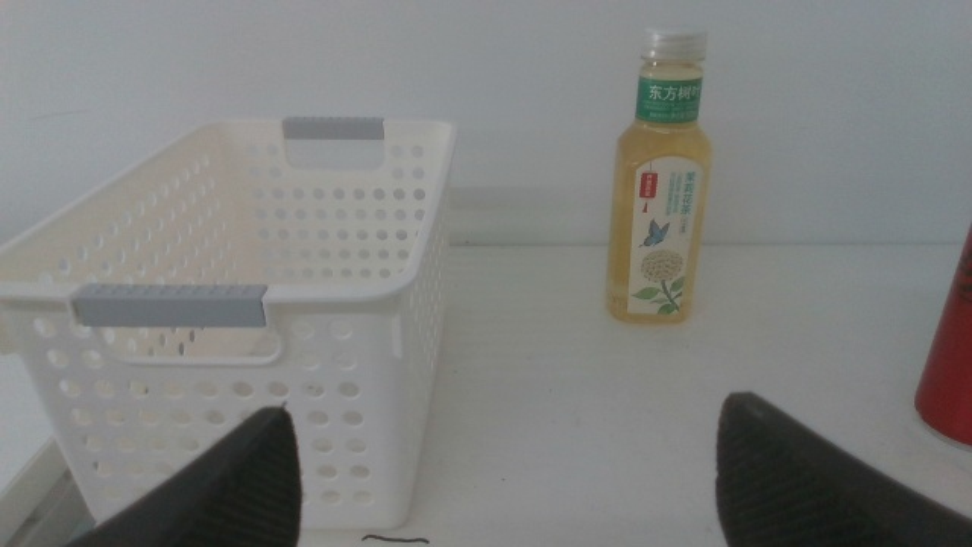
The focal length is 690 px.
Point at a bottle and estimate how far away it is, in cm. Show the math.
Pixel: (662, 145)
Endpoints: (616, 171), (708, 178)
Size in the image = sqrt((708 - 616)^2 + (178 - 171)^2) = 92 px
Real size ≈ 6.0 cm
Depth = focal length * real size / size in the image = 690 * 6.0 / 92 = 45.0 cm
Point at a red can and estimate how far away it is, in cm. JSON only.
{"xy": [943, 400], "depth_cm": 38.7}
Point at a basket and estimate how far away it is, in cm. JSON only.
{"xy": [220, 294], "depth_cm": 25.5}
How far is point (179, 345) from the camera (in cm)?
38.0
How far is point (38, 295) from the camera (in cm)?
25.4
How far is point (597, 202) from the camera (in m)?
0.623
